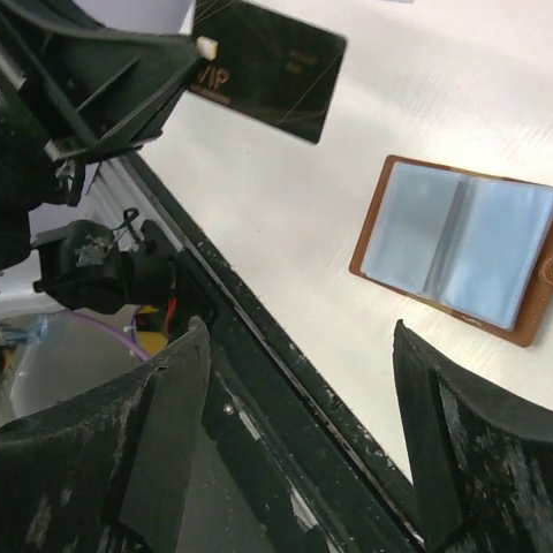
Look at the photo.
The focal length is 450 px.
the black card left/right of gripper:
left
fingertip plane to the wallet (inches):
5.4
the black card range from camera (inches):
8.9
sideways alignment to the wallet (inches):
right by 4.5
